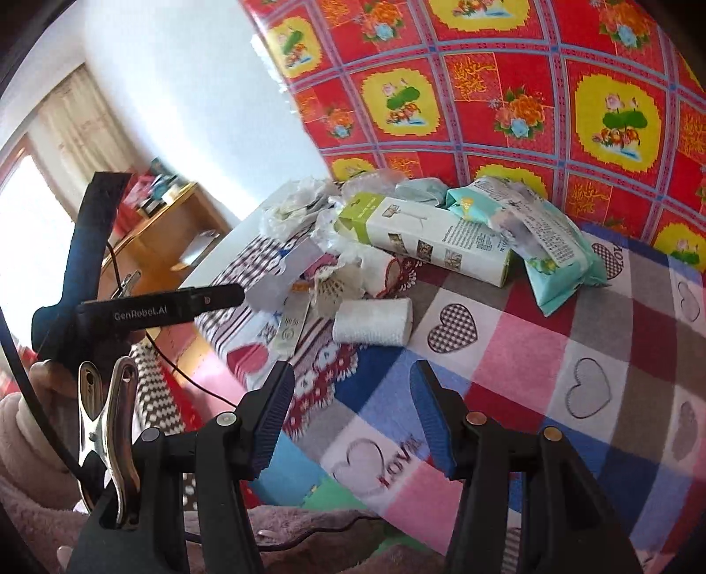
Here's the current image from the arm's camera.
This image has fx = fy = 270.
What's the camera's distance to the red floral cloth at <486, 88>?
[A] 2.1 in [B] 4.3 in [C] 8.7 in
C
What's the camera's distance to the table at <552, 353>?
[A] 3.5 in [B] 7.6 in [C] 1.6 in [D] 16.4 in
B
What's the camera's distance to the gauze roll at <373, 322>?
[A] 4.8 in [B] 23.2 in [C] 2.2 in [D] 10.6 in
D
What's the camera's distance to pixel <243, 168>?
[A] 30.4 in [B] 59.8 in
A
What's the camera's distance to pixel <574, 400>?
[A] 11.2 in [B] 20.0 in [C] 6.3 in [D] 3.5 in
C
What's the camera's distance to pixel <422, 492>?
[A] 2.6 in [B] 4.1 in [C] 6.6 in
C
